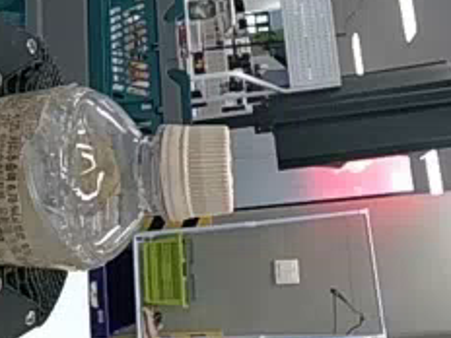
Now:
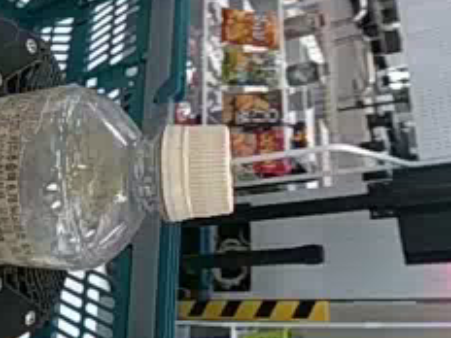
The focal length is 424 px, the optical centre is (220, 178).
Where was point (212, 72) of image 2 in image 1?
hidden
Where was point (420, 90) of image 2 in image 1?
[291, 31]
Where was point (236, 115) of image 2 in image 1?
[137, 43]
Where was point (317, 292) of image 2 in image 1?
hidden
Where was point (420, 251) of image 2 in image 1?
[290, 158]
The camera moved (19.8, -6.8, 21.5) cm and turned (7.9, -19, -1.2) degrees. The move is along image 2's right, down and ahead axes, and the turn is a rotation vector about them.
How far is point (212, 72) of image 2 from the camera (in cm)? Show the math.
In image 1: hidden, so can't triangulate
Estimated depth ≈ 156.0 cm
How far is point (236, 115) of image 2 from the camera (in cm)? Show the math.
In image 1: (137, 43)
Lens distortion: small
Corrected for the turn = (137, 43) rotated by (-7.9, 19, 1.2) degrees = (282, 106)
Parallax in x = 282 - 236 = 46 px
Pixels from centre = 282 - 220 = 62 px
Depth = (focal length × move right - pixels from centre × move ahead) / parallax = (424 × 19.8 - 62 × 21.5) / 46 = (8395.2 - 1333) / 46 = 7062.2 / 46 = 153.5 cm
